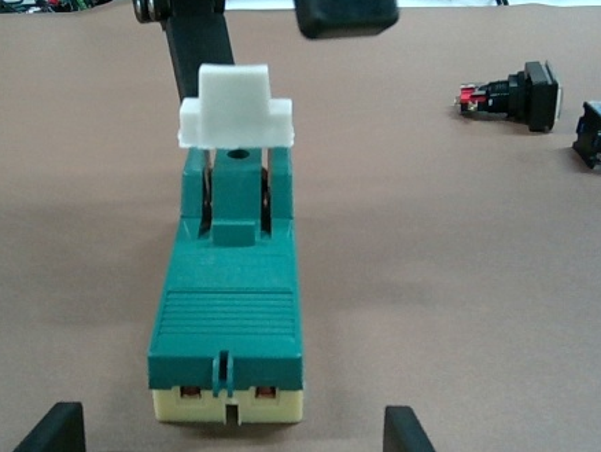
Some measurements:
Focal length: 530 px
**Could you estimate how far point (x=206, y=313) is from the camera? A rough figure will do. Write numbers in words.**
Sixteen centimetres.

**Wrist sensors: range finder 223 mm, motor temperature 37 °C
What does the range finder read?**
223 mm

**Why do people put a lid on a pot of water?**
To make it boil faster

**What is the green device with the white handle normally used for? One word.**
Switching

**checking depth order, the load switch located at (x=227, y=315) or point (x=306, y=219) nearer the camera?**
The load switch located at (x=227, y=315).

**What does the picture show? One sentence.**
A green and cream knife switch with a white handle sits on a brown surface, with black gripper parts at the edges and small black components to the right.

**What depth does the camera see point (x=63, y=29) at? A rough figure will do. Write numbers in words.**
Fifty-nine centimetres.

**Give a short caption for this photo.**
Green knife switch on a brown tabletop

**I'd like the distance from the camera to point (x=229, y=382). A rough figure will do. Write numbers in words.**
Fourteen centimetres.

